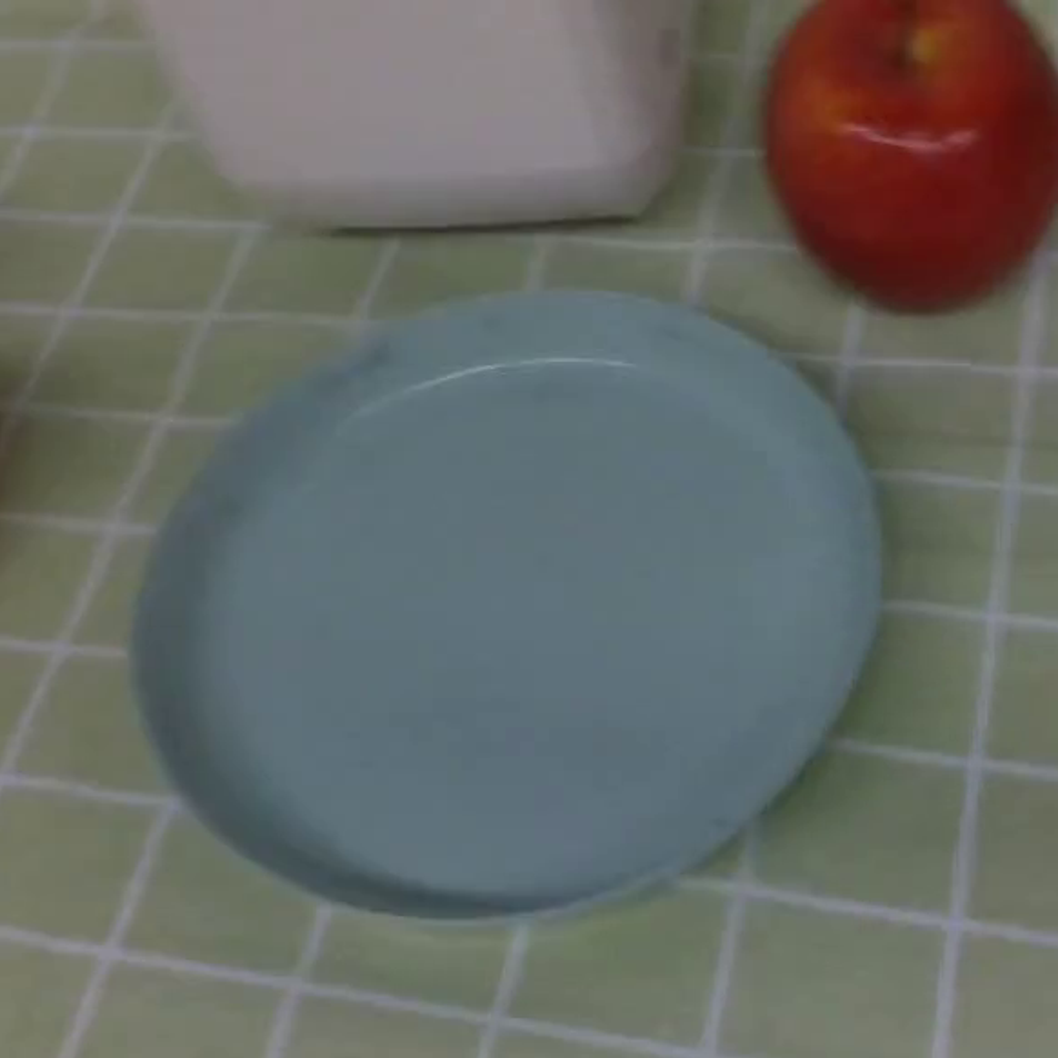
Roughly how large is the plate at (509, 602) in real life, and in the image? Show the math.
Real size ≈ 18.8 cm
Edge pixels: (135, 606), (882, 606)
Size in the image = 882 - 135 = 747 px
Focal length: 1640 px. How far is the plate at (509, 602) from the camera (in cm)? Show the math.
Depth = focal length × real size / size in the image = 1640 × 18.8 / 747 = 41.3 cm
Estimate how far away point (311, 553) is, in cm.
43.5
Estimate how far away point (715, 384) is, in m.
0.43
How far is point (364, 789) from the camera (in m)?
0.40
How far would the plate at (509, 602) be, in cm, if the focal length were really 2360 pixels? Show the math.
Depth = focal length × real size / size in the image = 2360 × 18.8 / 747 = 59.4 cm
